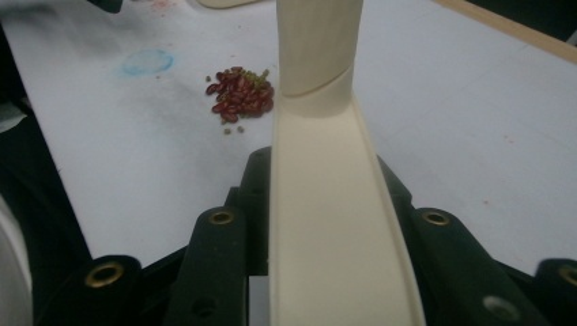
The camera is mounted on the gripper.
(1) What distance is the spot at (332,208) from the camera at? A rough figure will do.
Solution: 3 in
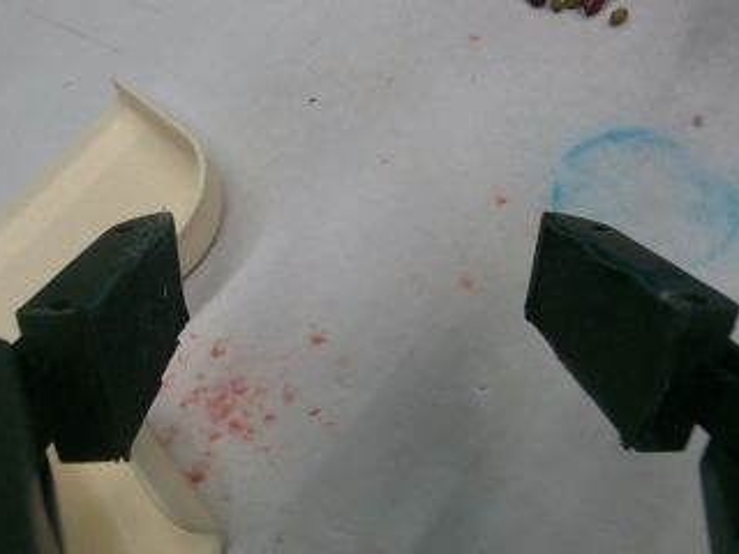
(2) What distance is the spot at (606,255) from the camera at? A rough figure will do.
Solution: 3 in
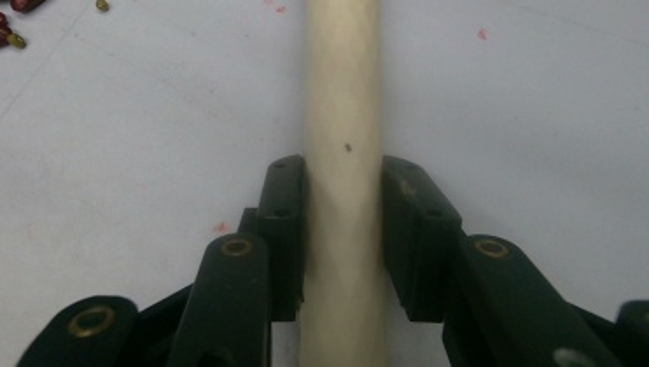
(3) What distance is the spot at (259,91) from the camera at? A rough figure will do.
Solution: 5 in
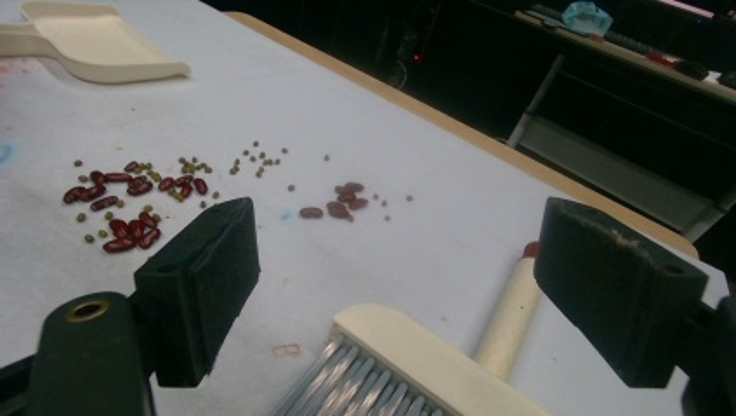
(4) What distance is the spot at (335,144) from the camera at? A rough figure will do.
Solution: 15 in
